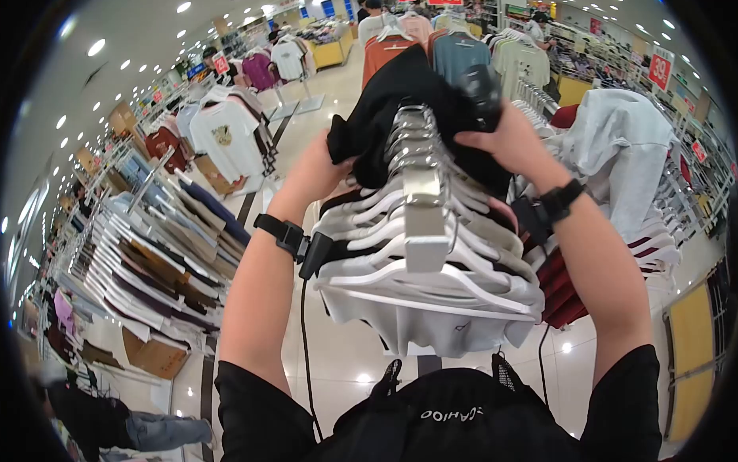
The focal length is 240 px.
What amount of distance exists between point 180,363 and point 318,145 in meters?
2.022

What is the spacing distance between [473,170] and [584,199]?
0.191m

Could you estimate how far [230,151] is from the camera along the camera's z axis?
4.483 feet

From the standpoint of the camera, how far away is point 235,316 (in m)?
0.248

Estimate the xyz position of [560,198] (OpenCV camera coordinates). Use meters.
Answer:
(0.217, -0.039, 0.212)

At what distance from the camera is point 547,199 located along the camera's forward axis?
230 mm

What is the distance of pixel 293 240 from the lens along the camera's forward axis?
1.007 feet

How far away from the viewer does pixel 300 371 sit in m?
1.301

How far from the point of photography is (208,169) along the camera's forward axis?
86.19 inches

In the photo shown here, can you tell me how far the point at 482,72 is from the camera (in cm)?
25.5

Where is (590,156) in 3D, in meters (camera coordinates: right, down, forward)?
(0.330, -0.117, 0.238)

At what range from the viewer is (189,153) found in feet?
6.168

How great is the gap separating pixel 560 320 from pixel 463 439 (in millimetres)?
799

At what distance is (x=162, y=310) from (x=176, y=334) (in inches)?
5.74

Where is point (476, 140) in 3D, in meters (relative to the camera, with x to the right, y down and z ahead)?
(0.142, -0.121, 0.286)

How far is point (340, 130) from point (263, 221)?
0.176 meters

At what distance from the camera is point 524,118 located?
0.239m
